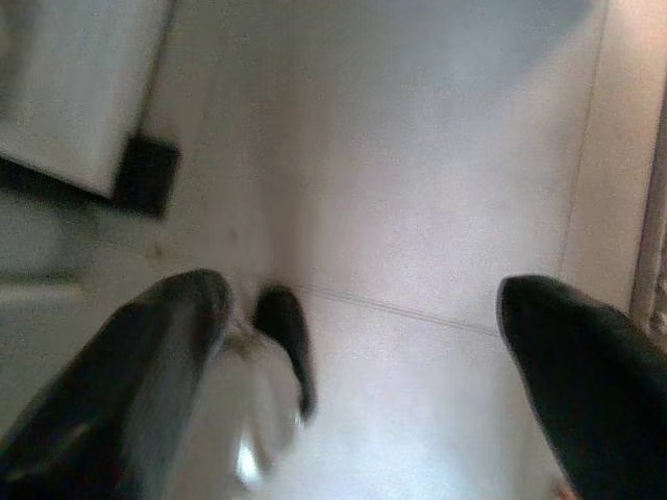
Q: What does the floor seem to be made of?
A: It seems to be made of large, pale, smooth tiles.
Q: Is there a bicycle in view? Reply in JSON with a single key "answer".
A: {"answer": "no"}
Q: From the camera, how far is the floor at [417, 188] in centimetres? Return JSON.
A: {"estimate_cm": 64.3}
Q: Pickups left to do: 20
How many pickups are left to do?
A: There are 20 pickups left to do.
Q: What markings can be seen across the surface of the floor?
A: Thin straight lines, like seams between tiles, run across it.
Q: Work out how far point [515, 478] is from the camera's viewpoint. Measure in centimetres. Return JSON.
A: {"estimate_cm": 63.6}
